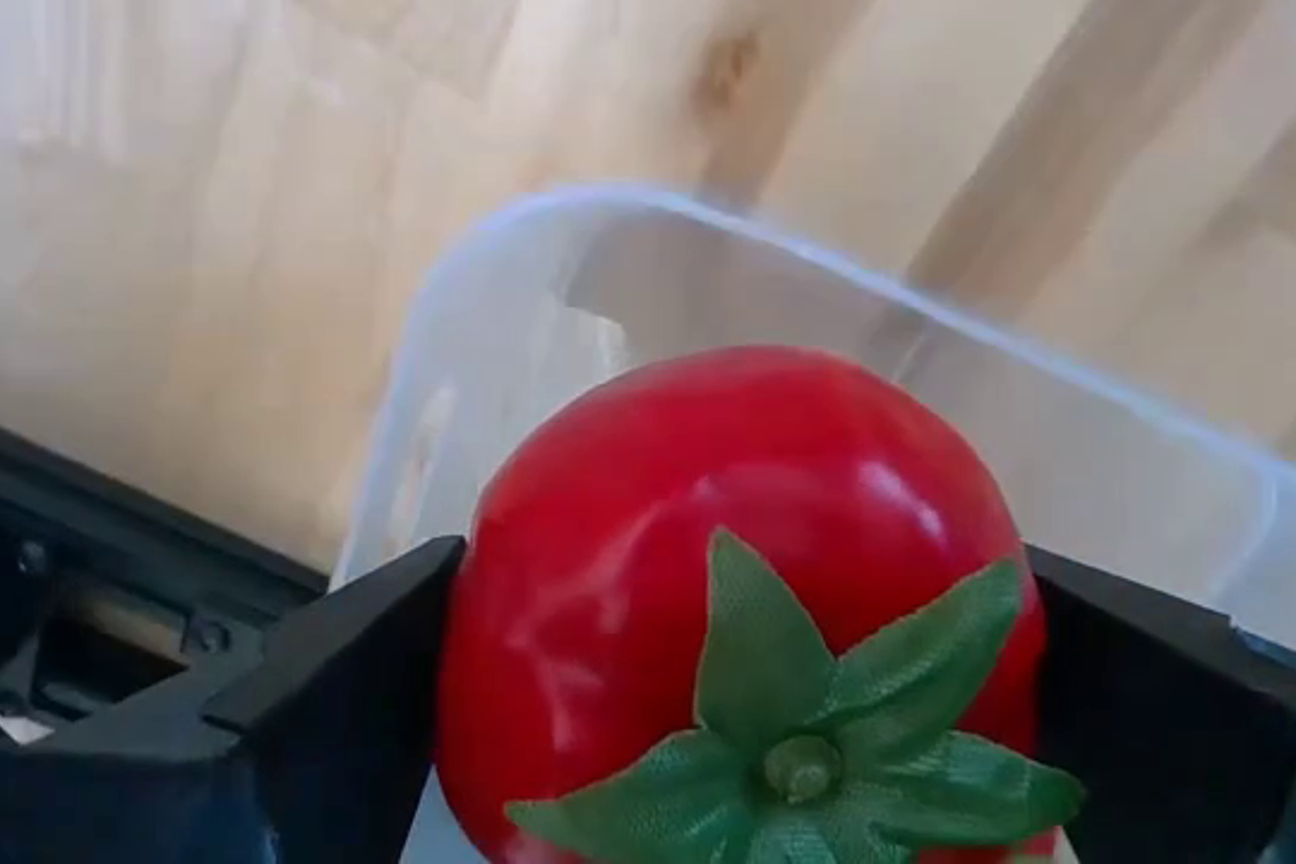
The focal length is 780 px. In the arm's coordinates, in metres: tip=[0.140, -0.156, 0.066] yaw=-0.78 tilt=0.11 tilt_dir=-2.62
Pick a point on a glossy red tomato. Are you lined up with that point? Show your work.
Glossy red tomato: pixel (740, 610)
Spot straight below the gripper: (693, 376)
Offset right in the picture ≈ 0.000 m
Offset up in the picture ≈ 0.023 m, after correcting for the viewing angle (in raw pixels, the point is below the landing spot)
Picture right, in the arm's axes = (cos(yaw), sin(yaw)) = (cos(-0.78), sin(-0.78)) = (0.711, -0.703)
Picture up, in the arm's axes = (-sin(yaw), cos(yaw)) = (0.703, 0.711)
Move = offset right × picture right + offset up × picture up = 0.000 × (0.711, -0.703) + 0.023 × (0.703, 0.711) = (0.016, 0.016) m
Target = tip + move = (0.140, -0.156) + (0.016, 0.016) = (0.156, -0.140) m
Distance to move = √(0.016² + 0.016²) = 0.023 m
Lined up (within 0.02 m)? 0.023 ≥ 0.02, so no
